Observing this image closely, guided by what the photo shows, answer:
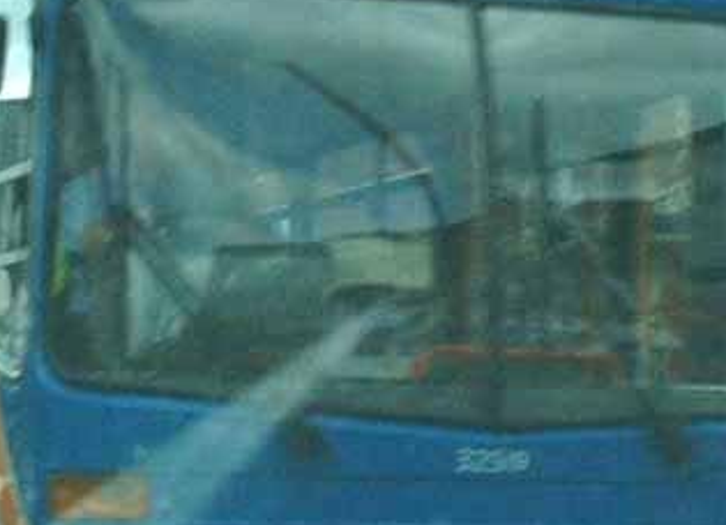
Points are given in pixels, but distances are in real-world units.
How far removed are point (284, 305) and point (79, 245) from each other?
25.3 inches

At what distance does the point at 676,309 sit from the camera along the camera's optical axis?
8.58 metres

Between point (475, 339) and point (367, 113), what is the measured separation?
2.49 feet

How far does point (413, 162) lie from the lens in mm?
8301

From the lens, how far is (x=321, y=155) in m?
8.20

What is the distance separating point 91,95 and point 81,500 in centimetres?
119

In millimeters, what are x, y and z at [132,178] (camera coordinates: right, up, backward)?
(-676, 247, -8005)

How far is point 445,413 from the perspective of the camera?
8.27 metres

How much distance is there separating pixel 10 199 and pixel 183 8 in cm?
78

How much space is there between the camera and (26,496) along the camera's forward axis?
25.9ft

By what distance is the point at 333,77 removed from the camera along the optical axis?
8.28m

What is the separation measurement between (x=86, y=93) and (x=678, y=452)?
2159mm

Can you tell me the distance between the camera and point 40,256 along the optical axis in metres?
7.95

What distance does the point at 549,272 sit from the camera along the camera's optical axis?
8419 mm

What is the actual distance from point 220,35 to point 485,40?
0.87 m

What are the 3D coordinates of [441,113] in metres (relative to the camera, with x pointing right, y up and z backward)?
(0.24, 0.45, -8.36)

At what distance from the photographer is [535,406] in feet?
27.5

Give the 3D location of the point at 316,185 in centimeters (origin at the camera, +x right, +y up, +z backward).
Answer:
(-14, 23, -818)
